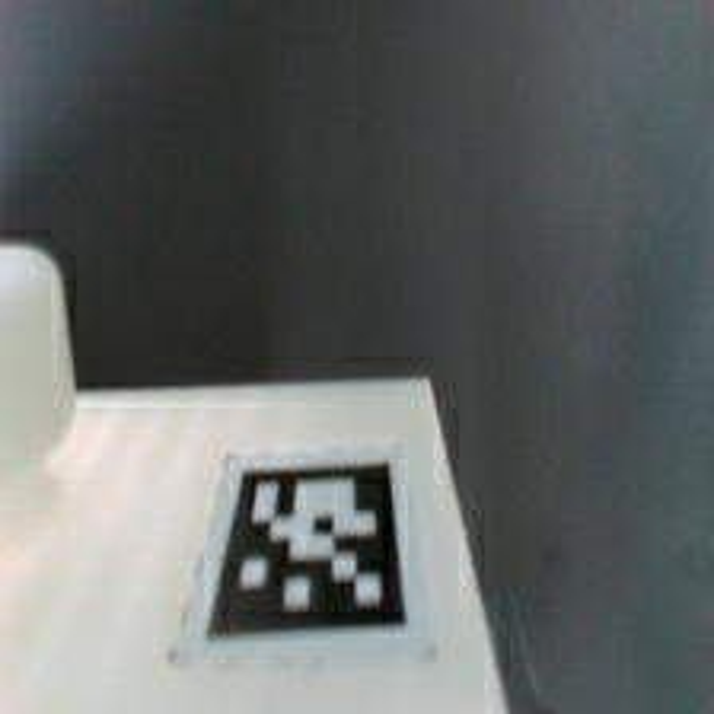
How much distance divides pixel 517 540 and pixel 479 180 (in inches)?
2.12

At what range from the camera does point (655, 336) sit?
126 mm

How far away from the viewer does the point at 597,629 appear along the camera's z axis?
138 mm

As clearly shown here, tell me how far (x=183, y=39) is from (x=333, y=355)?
49 millimetres

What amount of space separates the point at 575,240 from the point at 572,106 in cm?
1.8

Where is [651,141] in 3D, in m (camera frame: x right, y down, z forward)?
(0.068, -0.028, 0.118)

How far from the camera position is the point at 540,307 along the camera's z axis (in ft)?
0.400

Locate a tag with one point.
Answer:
(313, 543)

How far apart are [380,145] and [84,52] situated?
0.200 feet

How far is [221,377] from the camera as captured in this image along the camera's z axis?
11.5cm

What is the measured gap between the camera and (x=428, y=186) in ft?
0.373

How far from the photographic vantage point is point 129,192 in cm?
10.6

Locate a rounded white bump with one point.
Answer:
[27,352]

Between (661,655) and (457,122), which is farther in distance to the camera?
(661,655)

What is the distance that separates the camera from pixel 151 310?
0.110 metres

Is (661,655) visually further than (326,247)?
Yes

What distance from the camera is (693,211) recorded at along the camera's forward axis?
0.401ft

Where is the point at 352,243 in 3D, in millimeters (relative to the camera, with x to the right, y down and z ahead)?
(-2, -14, 114)
